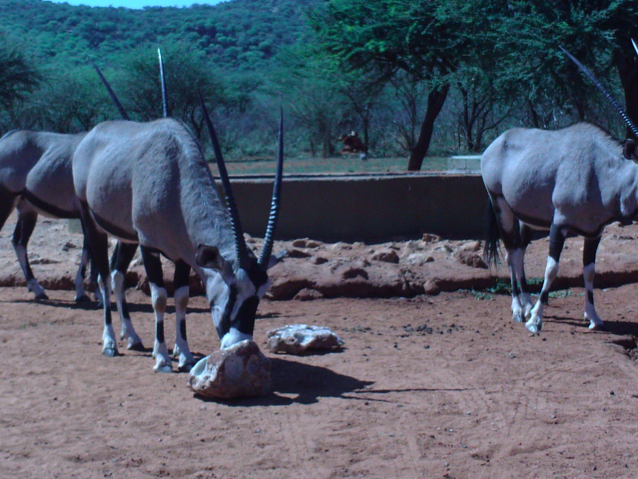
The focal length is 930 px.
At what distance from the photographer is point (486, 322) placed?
8.60m

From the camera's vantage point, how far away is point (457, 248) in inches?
439

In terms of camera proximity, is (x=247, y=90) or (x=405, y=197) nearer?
(x=405, y=197)

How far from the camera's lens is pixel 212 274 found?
20.1ft

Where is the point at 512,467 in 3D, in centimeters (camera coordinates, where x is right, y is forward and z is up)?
(100, 485, -117)

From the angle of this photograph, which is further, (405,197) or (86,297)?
(405,197)

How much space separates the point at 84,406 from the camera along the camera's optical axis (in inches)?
232

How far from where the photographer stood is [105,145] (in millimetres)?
7376

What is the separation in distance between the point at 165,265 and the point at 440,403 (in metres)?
6.35

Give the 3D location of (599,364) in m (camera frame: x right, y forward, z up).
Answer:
(2.10, 6.96, -0.93)

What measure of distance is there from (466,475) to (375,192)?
25.1 feet

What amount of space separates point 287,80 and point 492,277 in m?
31.2

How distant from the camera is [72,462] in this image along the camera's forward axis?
490cm

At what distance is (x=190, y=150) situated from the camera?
680 centimetres

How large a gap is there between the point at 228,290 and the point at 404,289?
4207 millimetres

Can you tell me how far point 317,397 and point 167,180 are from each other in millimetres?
1933

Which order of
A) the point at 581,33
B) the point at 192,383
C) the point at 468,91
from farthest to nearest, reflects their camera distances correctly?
1. the point at 468,91
2. the point at 581,33
3. the point at 192,383

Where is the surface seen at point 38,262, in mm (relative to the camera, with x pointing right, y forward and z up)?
(-3319, 11096, -264)

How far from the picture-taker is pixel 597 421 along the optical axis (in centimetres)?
562

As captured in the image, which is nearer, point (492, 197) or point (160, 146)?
point (160, 146)

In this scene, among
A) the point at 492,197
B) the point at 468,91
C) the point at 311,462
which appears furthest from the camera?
the point at 468,91

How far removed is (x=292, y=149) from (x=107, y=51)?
82.2 feet

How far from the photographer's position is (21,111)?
37571 mm
